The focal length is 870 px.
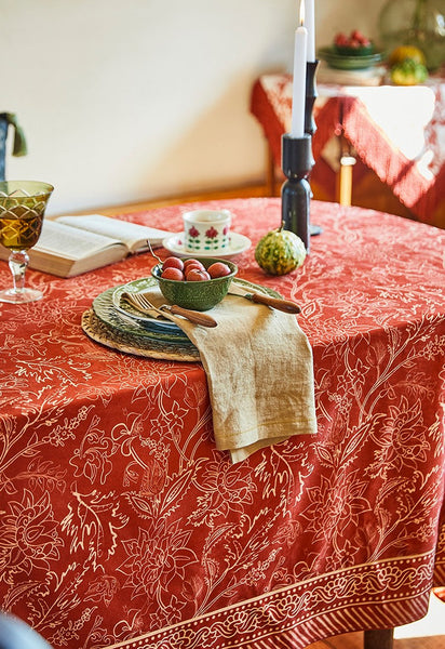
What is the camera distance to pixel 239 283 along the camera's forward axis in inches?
52.4

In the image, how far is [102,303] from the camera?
1.29 meters

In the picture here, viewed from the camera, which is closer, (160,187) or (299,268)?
(299,268)

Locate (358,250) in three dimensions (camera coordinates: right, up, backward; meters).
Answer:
(0.25, 0.14, -1.61)

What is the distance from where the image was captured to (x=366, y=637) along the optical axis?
1.49 m

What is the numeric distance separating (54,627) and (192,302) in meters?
0.45

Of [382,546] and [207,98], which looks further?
[207,98]

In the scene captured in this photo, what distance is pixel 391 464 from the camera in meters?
1.31

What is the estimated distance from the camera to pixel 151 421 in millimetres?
1065

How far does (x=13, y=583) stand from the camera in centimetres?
101

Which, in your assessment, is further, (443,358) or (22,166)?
(22,166)

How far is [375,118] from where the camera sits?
2.86 metres

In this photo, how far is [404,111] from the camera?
2883 mm

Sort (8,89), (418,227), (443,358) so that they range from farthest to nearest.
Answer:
(8,89), (418,227), (443,358)

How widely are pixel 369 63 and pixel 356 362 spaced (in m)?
2.15

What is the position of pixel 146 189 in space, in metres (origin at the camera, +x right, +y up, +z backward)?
(-0.27, 0.48, -3.13)

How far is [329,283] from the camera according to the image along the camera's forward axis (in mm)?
1427

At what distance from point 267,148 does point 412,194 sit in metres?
0.71

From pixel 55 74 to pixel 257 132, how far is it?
34.6 inches

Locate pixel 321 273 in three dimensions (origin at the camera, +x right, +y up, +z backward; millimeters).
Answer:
(168, 87, -1483)

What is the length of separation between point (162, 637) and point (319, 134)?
210 cm

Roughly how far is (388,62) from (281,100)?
45cm

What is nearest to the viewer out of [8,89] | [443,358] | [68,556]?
[68,556]
